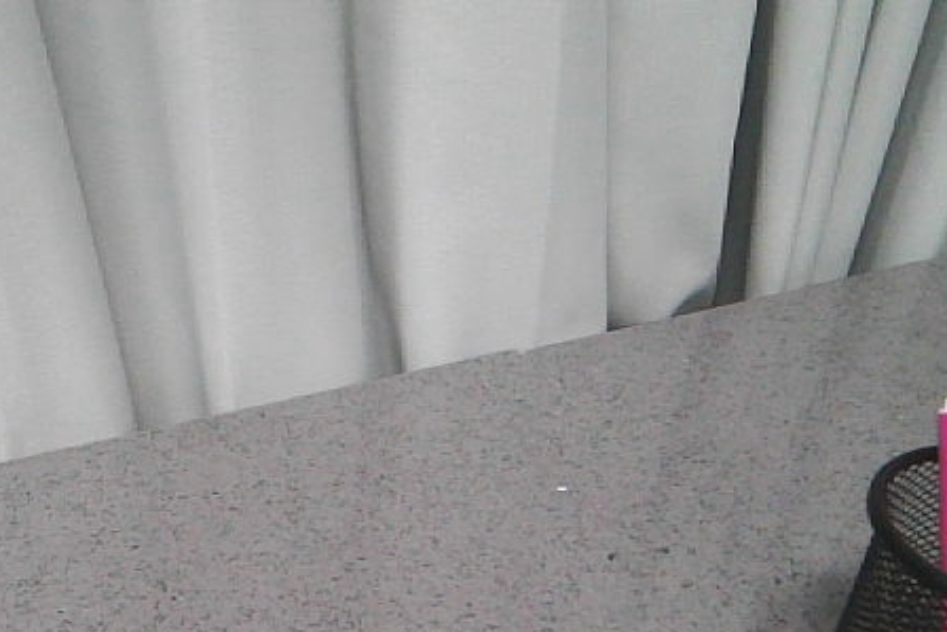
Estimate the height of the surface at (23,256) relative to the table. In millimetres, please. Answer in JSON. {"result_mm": 107}
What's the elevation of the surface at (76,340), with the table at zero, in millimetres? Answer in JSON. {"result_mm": 58}
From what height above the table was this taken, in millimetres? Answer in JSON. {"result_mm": 303}
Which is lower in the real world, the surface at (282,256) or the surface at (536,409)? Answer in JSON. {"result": "surface at (536,409)"}
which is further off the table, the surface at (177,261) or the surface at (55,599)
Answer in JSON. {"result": "surface at (177,261)"}
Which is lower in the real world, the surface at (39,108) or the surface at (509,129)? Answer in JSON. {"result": "surface at (509,129)"}
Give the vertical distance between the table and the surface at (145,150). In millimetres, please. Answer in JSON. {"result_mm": 134}
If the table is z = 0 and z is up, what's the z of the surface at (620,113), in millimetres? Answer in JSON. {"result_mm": 110}
